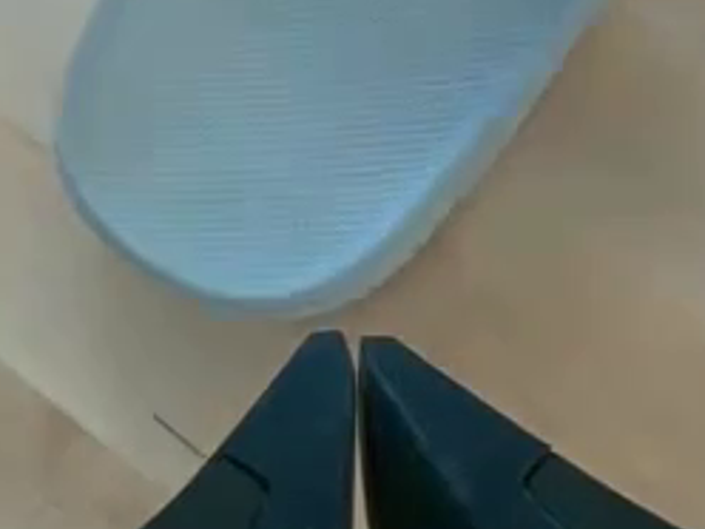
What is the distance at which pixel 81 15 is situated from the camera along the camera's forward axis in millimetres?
202

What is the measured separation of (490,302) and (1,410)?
111mm

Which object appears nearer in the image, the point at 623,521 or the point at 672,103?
the point at 623,521

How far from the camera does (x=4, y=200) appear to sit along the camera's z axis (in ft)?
0.674

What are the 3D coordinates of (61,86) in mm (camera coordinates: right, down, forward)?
(-66, -40, 203)

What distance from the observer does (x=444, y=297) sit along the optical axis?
0.610ft

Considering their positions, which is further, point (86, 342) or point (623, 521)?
point (86, 342)

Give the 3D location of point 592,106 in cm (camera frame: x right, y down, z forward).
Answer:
(4.6, -3.1, 18.1)

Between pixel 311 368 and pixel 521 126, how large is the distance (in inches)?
4.12

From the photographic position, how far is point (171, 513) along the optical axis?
0.065 metres

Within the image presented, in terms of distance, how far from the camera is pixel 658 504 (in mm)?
178

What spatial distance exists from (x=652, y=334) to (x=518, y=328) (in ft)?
0.080

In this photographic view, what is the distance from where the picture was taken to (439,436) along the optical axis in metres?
0.079

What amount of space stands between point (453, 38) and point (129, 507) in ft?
0.384

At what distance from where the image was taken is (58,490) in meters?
0.200

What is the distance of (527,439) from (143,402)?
5.24 inches

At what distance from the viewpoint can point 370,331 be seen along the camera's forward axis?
18.9 cm

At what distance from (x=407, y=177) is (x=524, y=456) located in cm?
10.0

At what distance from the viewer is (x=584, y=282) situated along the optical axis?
18.1 cm

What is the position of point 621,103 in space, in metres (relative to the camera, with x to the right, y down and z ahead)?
(0.051, -0.031, 0.180)

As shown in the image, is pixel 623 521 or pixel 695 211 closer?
pixel 623 521
